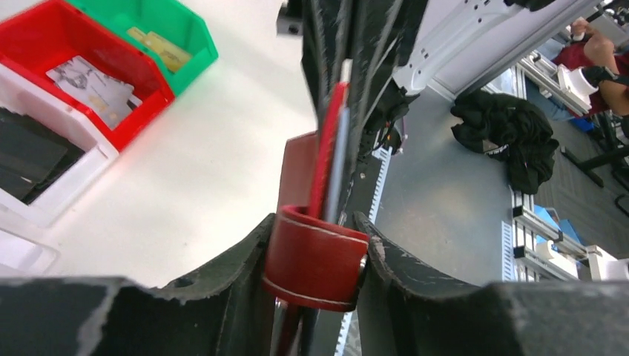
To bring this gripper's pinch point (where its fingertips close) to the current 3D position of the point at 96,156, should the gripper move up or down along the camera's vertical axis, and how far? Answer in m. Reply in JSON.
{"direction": "up", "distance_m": 0.046}

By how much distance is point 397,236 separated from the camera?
0.61 meters

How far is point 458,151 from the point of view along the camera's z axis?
2.639ft

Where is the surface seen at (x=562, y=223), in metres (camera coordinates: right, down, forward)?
(1.681, 0.310, 2.198)

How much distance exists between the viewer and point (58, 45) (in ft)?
1.46

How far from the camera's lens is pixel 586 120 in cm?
361.4

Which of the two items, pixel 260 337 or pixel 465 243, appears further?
pixel 465 243

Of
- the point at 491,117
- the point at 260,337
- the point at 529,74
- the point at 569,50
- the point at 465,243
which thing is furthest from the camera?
the point at 569,50

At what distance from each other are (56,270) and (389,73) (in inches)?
16.59

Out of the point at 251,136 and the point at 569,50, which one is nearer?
the point at 251,136

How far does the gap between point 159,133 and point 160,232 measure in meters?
0.15

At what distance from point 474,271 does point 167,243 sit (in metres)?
0.59

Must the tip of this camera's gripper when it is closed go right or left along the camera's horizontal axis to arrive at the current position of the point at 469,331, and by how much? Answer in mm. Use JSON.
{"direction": "right", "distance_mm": 19}

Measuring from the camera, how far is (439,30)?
475mm

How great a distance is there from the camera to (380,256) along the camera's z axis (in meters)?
0.09

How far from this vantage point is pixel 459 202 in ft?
2.39

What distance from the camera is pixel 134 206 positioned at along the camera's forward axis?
16.77 inches

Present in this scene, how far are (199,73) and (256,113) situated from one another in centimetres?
11.3

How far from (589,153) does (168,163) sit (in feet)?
14.10

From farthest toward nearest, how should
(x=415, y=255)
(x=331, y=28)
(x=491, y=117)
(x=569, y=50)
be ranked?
1. (x=569, y=50)
2. (x=491, y=117)
3. (x=415, y=255)
4. (x=331, y=28)

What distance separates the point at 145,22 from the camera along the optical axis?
53.5cm

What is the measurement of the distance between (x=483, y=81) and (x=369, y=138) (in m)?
0.41

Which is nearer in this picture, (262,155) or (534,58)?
(262,155)

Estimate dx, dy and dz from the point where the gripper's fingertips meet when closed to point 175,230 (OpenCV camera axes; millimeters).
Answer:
(-196, 52, 289)

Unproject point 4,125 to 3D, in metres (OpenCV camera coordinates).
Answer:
(-0.382, -0.064, 0.385)

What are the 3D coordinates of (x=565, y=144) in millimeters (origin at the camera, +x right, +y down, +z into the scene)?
(2504, -345, 3234)

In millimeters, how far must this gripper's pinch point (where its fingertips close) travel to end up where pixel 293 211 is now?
43
